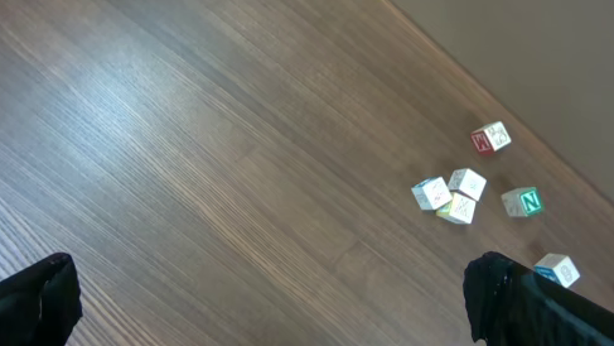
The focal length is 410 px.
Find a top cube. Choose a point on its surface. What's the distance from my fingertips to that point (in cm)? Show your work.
Where the fingertips would meet: at (276, 275), depth ≈ 9.5 cm
Top cube: at (489, 137), depth ≈ 52.6 cm
Ahead = object depth − fingertip depth = 52.6 − 9.5 = 43.1 cm
Right of the fingertips ≈ 27.1 cm
Down from the fingertips ≈ -2.5 cm
Total distance = √(ahead² + right² + down²) = √(43.1² + 27.1² + (-2.5)²) = 51.0 cm
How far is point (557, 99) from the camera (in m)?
0.52
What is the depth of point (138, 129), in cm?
46.5
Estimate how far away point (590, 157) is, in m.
0.55
